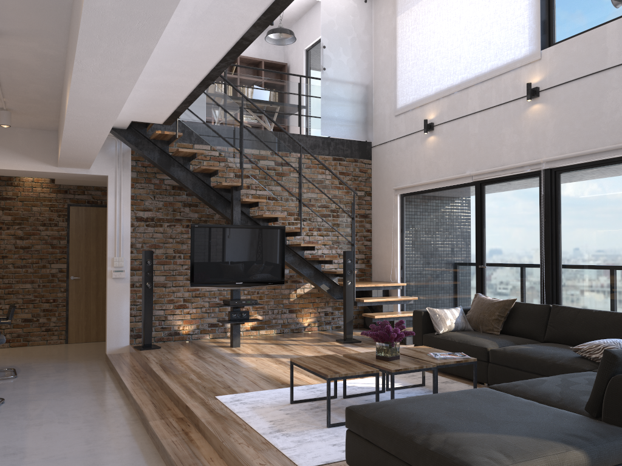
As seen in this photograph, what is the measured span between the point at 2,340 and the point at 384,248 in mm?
5168

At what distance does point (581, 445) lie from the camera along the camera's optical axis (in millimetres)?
2298

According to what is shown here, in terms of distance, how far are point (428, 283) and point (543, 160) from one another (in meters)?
2.44

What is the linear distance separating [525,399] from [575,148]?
10.6 feet

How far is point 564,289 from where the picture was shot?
5481mm

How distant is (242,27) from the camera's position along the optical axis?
357 centimetres

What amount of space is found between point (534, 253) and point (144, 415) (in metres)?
4.23

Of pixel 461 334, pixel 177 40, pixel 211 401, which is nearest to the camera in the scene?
pixel 177 40

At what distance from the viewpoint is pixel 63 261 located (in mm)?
8166

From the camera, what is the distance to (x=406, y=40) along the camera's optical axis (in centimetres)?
778

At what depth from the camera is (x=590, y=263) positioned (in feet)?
17.1

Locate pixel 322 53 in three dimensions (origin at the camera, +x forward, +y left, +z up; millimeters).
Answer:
(8155, -170, 2852)

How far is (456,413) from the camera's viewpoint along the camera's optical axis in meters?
2.63

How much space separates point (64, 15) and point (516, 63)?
4633 millimetres

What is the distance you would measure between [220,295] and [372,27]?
191 inches

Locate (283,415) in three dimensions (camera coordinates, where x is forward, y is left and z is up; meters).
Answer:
(3.85, 0.20, -1.25)

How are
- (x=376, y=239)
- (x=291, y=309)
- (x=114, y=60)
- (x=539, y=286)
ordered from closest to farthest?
(x=114, y=60) → (x=539, y=286) → (x=291, y=309) → (x=376, y=239)

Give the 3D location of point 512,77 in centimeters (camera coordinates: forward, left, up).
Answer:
(601, -225, 183)

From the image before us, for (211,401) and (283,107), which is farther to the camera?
(283,107)

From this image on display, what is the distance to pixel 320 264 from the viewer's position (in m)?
7.53

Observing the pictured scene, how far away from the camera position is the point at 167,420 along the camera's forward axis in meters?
4.09

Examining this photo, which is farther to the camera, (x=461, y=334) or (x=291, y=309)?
(x=291, y=309)

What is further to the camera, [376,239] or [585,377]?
[376,239]
